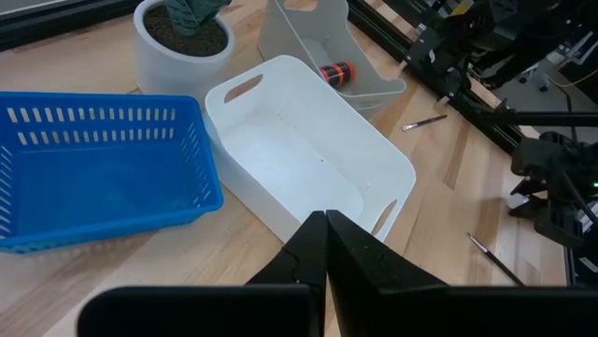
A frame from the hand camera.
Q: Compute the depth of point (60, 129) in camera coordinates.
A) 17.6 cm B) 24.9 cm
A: B
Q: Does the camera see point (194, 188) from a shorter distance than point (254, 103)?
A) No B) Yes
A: B
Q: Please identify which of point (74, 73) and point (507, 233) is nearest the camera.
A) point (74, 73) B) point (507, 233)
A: A
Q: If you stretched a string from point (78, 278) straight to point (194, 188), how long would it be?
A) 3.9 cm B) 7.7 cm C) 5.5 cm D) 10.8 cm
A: D
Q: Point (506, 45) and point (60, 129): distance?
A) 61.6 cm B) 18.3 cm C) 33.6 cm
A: A
